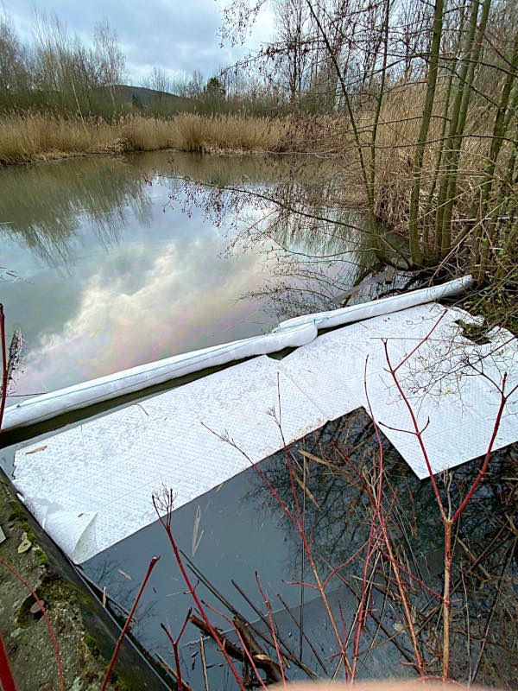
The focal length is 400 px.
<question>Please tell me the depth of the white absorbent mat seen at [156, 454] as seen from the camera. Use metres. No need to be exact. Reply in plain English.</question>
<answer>About 2.2 metres.</answer>
